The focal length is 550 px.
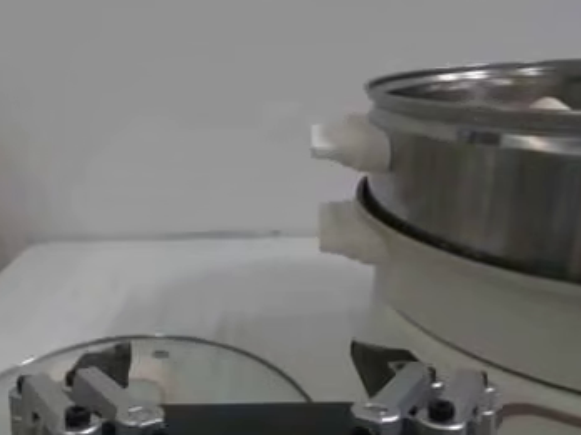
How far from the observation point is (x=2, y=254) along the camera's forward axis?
71.0 cm

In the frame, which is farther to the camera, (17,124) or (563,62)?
(17,124)

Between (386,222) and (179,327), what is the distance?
25.3 cm

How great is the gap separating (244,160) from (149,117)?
0.130 metres

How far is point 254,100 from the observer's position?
662mm

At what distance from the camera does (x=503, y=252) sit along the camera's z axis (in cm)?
26.9

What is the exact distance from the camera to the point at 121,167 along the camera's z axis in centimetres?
68.2

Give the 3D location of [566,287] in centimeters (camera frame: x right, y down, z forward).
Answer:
(11.7, 3.0, 25.2)

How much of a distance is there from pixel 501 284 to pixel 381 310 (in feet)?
0.352

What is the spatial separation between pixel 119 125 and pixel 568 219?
1.783 feet

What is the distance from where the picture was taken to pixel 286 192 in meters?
0.704

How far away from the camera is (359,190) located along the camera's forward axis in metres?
0.378

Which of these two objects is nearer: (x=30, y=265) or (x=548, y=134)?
(x=548, y=134)

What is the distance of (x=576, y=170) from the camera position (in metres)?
0.239

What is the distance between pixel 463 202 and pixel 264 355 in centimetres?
24.1

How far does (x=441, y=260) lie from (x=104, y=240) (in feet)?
1.736

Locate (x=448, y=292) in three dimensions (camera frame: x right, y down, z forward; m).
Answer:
(0.081, 0.039, 0.298)

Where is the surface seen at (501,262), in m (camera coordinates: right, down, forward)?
(0.097, 0.021, 0.270)

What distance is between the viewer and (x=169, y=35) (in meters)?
0.632

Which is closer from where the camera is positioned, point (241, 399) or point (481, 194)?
point (481, 194)

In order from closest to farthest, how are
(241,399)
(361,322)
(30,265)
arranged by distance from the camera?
(241,399)
(361,322)
(30,265)

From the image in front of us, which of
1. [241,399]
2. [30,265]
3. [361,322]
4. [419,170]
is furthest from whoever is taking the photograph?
[30,265]

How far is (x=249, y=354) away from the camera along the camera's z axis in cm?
44.6
